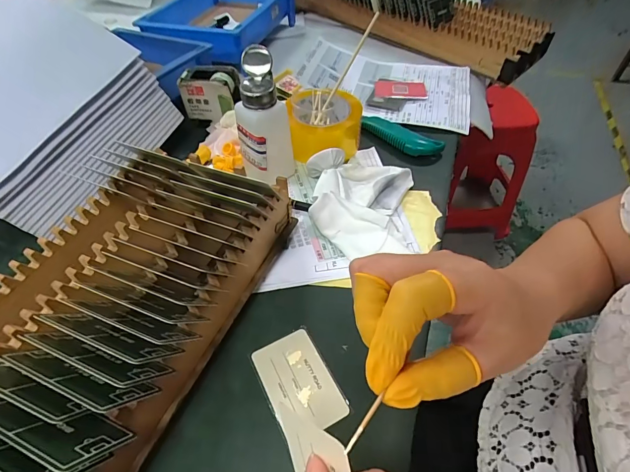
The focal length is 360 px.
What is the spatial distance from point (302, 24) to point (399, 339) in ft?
2.645

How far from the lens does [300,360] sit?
317 mm

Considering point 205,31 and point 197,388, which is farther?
point 205,31

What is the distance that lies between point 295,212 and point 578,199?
1.522 metres

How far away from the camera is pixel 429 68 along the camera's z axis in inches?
25.79

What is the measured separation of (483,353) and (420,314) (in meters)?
0.048

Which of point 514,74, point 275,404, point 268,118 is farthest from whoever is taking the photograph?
point 514,74

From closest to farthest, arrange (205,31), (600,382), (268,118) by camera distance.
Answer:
(600,382) < (268,118) < (205,31)

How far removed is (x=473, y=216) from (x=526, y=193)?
0.417 meters

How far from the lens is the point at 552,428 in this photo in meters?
0.320

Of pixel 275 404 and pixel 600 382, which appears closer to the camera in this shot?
pixel 600 382

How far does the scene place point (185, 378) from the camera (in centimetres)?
28.5

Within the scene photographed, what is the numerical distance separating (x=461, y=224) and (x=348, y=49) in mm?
786

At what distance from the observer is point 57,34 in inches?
16.39

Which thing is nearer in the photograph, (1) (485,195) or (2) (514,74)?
(2) (514,74)

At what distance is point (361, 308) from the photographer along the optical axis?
0.179 metres

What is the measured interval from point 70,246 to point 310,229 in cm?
23.8

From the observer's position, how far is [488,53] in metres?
0.634

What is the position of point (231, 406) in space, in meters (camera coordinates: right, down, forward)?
(-0.068, 0.140, 0.292)

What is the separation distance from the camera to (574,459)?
0.954 ft

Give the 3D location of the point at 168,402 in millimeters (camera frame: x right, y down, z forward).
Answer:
(-112, 127, 272)

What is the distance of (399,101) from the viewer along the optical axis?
57.6 cm

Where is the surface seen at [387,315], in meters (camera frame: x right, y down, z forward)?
(0.033, 0.037, 0.164)
